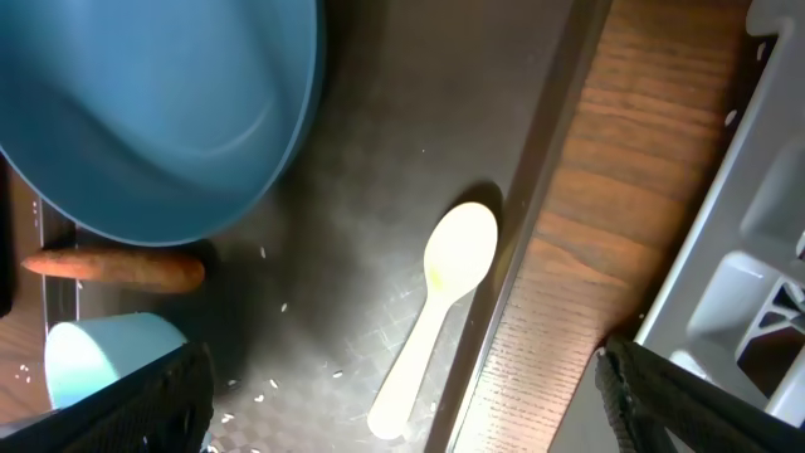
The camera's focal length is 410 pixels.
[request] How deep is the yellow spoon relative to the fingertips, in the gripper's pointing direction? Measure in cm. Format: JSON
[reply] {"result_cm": 11.0}
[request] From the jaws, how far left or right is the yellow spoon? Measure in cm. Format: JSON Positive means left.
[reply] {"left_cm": -3.1}
